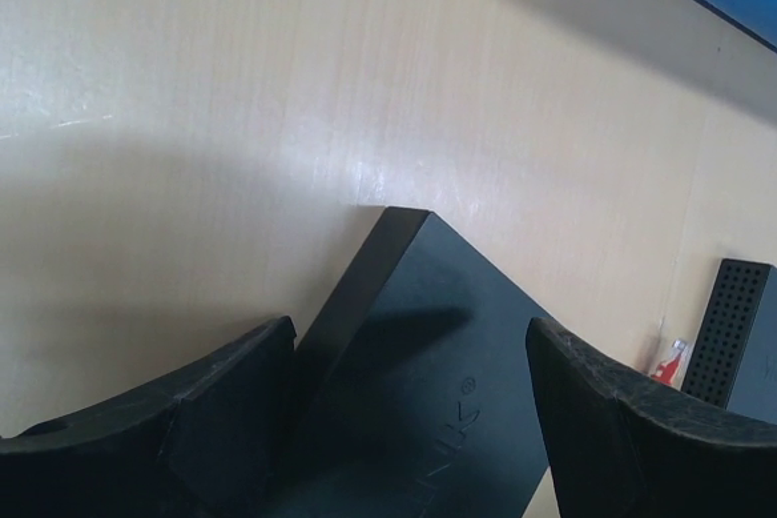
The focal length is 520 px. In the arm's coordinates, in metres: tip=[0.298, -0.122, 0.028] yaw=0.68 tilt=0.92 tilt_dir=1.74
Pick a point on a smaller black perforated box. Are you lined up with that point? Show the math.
Smaller black perforated box: pixel (769, 362)
Spot straight below the gripper: (409, 327)
Error right in the image: about 0.224 m
Error up in the image: about -0.050 m
Image right, in the arm's axes = (cos(yaw), sin(yaw)) = (cos(0.68), sin(0.68)) = (0.778, 0.629)
Image up, in the arm's axes = (-sin(yaw), cos(yaw)) = (-0.629, 0.778)
Move = error right * image right + error up * image up = 0.224 * (0.778, 0.629) + (-0.050) * (-0.629, 0.778) = (0.206, 0.102) m
New position = tip + move = (0.298, -0.122) + (0.206, 0.102) = (0.504, -0.020) m
Length of the move = sqrt(0.206^2 + 0.102^2) = 0.230 m
Lined up (within 0.02 m)? 0.230 >= 0.02, so no
